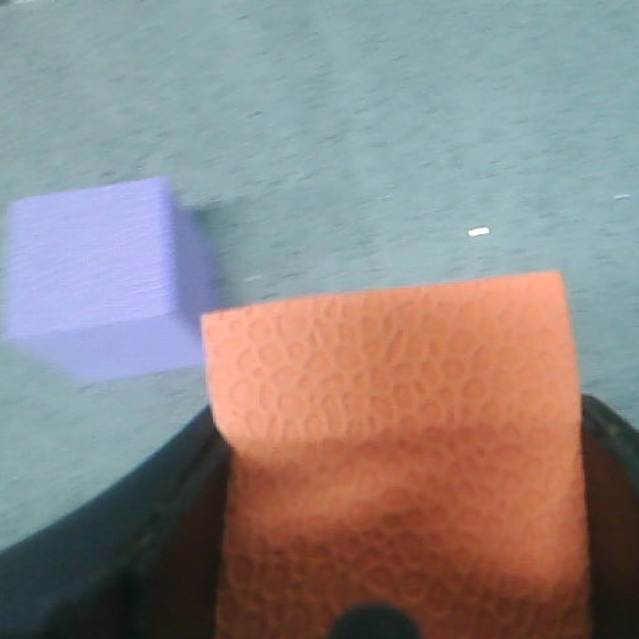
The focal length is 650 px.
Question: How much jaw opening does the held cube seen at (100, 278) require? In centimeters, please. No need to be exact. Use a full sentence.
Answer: The held cube seen at (100, 278) is approximately 9 cm in width.

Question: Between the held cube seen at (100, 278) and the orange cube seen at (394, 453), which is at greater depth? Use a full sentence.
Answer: Depth comparison of the held cube seen at (100, 278) and the orange cube seen at (394, 453): the farther is the held cube.

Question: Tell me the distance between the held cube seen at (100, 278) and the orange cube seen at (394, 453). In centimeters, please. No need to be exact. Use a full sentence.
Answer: Taking depth into account, the held cube seen at (100, 278) and the orange cube seen at (394, 453) are 18 cm apart.

